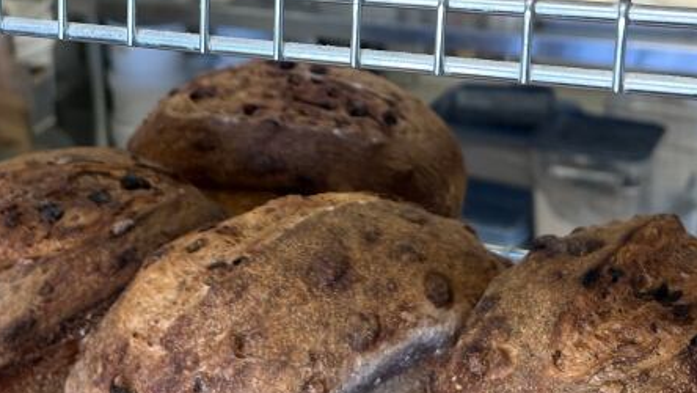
Q1. Depth reading at the crusty bread loaf near [286, 316] (millimeters)?
A1. 628 millimetres.

